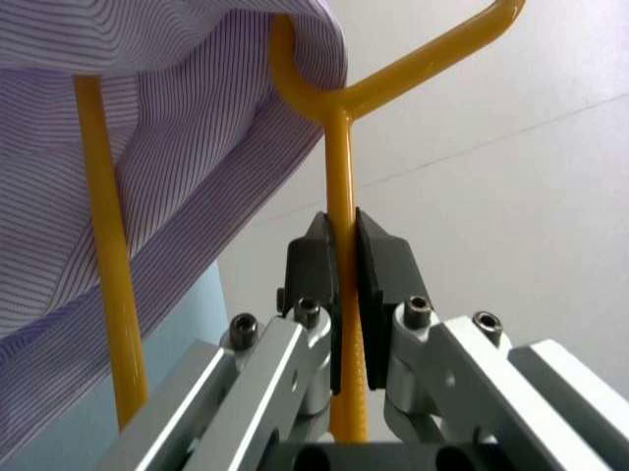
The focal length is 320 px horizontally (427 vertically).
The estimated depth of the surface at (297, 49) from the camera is 14.7 cm.
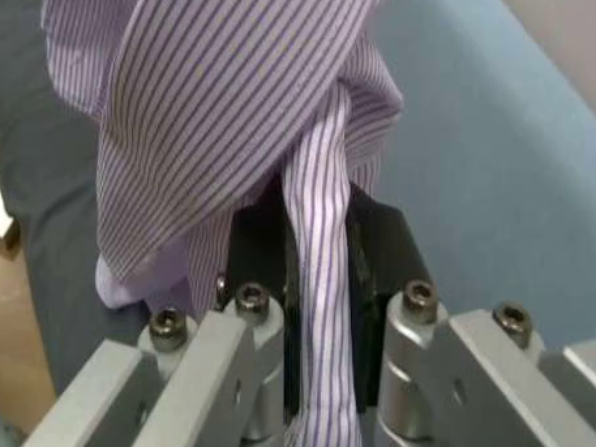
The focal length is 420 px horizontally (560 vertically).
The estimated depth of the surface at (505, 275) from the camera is 60.3 cm.
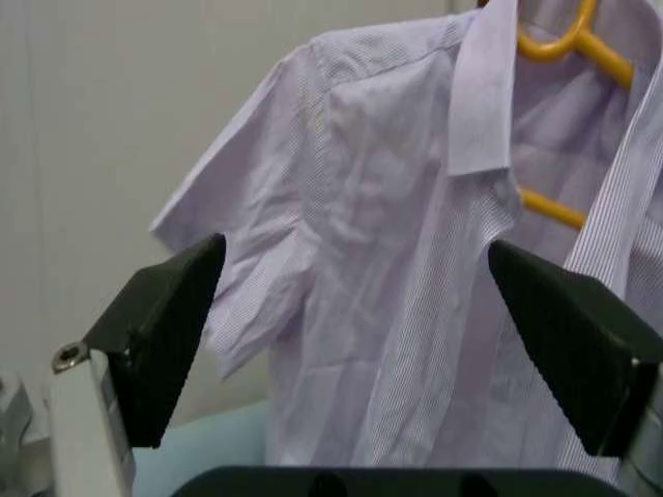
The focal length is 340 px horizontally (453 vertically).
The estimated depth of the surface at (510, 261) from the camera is 11.4 cm.
